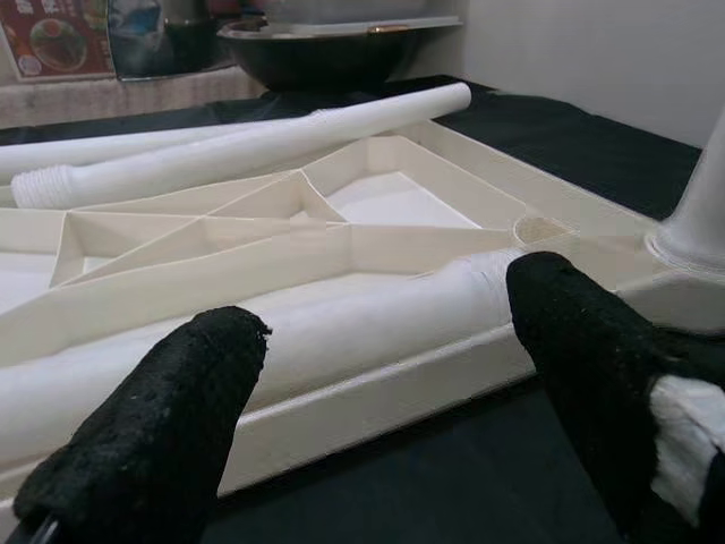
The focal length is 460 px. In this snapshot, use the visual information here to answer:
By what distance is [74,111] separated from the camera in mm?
911

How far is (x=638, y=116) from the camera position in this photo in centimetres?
54.1

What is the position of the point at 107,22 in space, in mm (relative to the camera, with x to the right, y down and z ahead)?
(-510, -490, 885)

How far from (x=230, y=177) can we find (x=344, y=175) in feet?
0.312

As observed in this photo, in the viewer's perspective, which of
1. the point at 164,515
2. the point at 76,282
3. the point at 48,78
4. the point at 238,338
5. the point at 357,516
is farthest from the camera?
the point at 48,78

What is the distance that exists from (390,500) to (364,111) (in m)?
0.335

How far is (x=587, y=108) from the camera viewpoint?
59.9 centimetres

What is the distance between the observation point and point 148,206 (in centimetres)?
31.5

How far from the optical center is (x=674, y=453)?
0.058m

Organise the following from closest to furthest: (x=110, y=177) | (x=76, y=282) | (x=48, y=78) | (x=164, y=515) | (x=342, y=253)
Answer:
(x=164, y=515) → (x=76, y=282) → (x=342, y=253) → (x=110, y=177) → (x=48, y=78)

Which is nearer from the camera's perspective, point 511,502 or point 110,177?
point 511,502

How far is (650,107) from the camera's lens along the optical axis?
20.72 inches

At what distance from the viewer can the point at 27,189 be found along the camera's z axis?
0.313 metres

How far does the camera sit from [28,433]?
14.9 cm

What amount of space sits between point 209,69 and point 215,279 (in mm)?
898

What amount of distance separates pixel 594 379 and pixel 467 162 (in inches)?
13.61

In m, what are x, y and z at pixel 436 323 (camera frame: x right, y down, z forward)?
(0.026, 0.019, 0.186)

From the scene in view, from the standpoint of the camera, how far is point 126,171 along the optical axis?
1.094 feet

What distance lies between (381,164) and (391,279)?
18.1 cm

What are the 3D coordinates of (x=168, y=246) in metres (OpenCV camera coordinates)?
(-0.121, -0.017, 0.276)

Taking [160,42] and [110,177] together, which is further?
[160,42]

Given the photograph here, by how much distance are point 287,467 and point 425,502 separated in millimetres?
53

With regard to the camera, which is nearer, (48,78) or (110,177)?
(110,177)
